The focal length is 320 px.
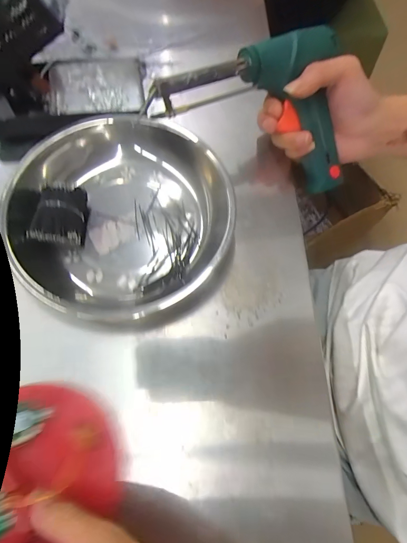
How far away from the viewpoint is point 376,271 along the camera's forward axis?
15.21 inches

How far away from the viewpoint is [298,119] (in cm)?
29.6

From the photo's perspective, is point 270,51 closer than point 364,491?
Yes

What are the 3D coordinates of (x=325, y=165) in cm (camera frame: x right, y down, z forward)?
(12.2, -10.6, 31.8)

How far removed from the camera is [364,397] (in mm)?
322

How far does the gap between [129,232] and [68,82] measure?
19.3 cm

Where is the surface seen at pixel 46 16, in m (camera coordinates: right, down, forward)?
(-0.124, -0.202, 0.250)

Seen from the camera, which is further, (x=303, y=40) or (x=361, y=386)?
(x=361, y=386)

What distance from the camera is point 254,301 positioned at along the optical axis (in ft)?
1.843

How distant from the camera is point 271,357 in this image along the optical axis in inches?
22.07

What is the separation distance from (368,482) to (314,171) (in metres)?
0.324

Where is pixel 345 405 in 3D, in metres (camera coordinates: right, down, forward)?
(0.147, 0.138, 0.326)

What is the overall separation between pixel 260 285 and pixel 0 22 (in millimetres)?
459

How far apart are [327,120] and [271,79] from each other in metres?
0.069

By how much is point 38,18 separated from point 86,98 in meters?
0.087

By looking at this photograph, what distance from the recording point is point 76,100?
1.094ft

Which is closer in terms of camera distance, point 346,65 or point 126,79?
point 346,65

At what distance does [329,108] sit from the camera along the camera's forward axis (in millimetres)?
300

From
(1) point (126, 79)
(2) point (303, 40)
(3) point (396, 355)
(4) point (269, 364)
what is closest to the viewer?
(2) point (303, 40)

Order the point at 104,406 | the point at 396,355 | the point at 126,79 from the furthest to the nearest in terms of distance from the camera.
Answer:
the point at 126,79 > the point at 396,355 > the point at 104,406

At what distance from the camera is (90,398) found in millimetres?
250

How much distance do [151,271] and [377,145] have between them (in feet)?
0.844

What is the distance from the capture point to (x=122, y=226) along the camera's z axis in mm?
297
